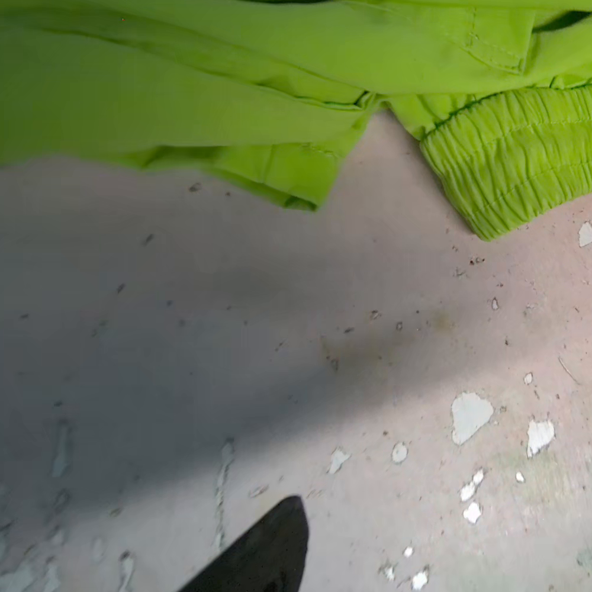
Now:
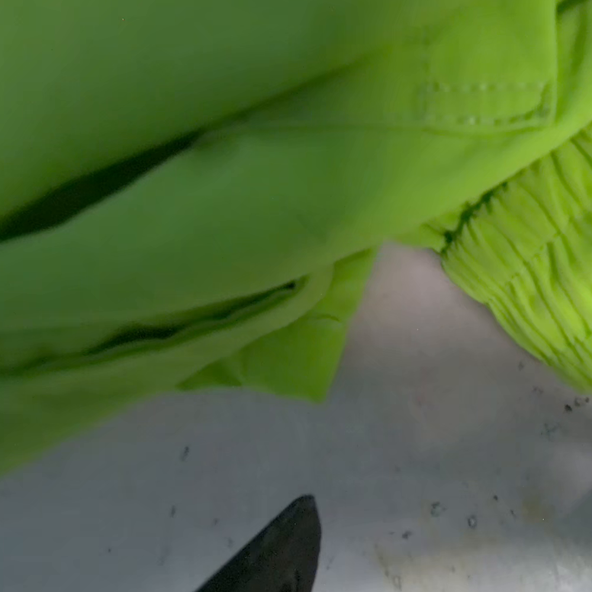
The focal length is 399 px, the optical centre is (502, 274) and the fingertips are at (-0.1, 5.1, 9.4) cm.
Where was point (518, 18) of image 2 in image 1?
[515, 25]
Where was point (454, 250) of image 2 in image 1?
[441, 130]
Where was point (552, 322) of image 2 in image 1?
[490, 182]
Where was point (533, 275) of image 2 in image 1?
[486, 153]
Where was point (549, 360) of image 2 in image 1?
[478, 211]
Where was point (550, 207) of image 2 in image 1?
[502, 120]
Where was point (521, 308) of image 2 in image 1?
[473, 173]
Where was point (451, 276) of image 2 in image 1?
[427, 151]
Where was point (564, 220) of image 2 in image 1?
[507, 129]
